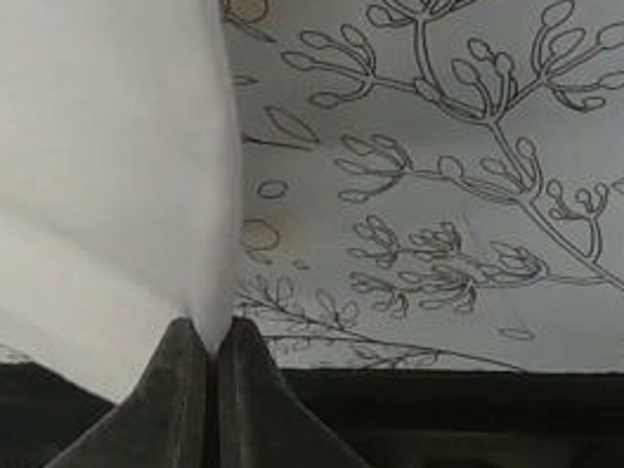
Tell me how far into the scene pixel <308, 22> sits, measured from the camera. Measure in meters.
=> 0.153
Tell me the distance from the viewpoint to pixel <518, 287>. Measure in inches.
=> 7.5
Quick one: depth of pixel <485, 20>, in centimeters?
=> 14.8
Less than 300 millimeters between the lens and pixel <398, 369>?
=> Yes
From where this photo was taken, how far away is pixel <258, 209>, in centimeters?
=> 18.6
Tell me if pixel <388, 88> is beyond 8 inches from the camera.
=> No
